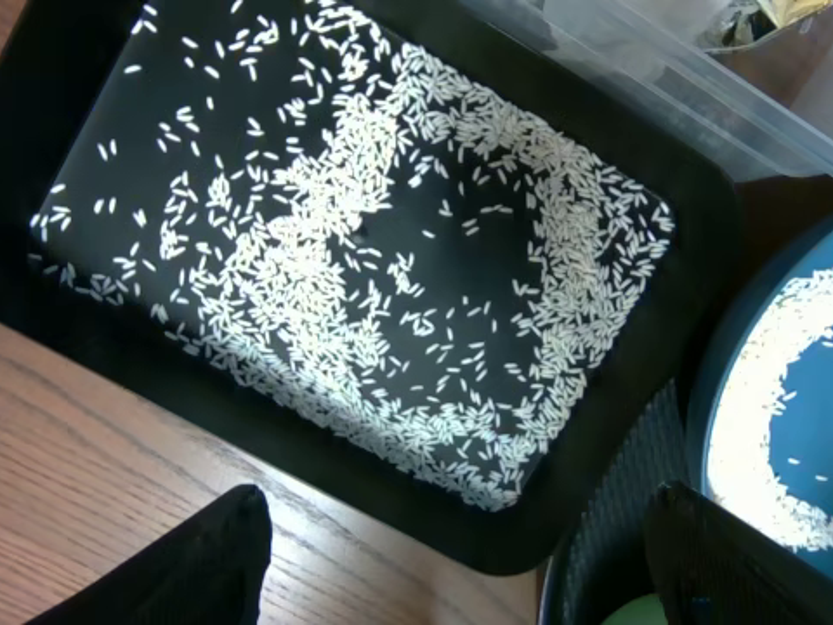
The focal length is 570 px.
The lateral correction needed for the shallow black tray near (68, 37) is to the left.
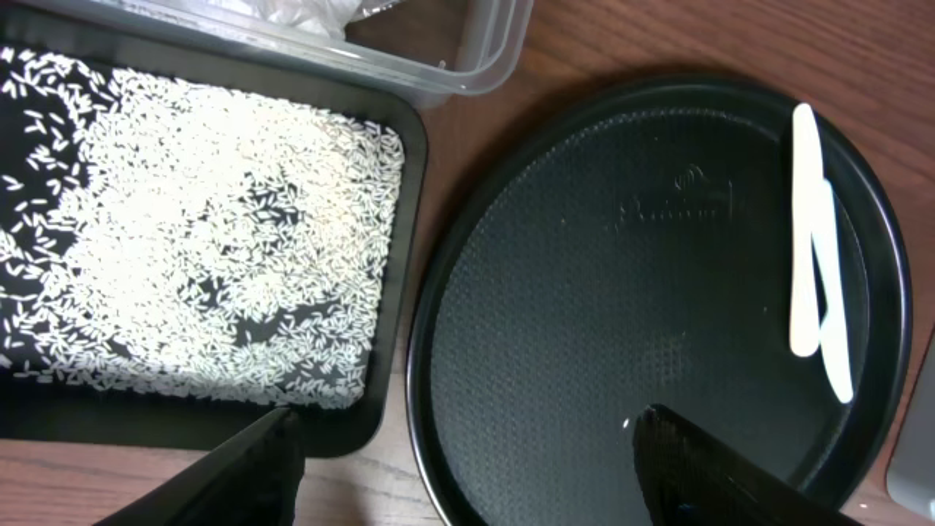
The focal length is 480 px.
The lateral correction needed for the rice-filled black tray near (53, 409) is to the left.
